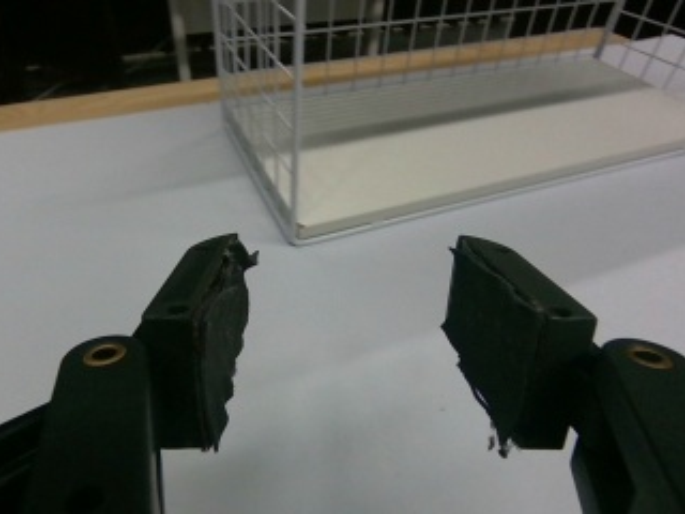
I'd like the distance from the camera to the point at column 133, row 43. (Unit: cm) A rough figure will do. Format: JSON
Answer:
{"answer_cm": 168}
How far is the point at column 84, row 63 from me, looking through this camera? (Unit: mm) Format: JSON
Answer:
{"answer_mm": 1588}
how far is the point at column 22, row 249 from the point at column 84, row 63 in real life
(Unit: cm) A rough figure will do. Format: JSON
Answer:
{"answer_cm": 168}
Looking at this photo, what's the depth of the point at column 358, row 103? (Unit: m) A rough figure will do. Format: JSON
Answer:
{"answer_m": 0.38}
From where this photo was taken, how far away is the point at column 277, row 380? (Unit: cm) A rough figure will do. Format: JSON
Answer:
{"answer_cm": 21}
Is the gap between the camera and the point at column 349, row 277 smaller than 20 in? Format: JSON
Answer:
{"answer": true}
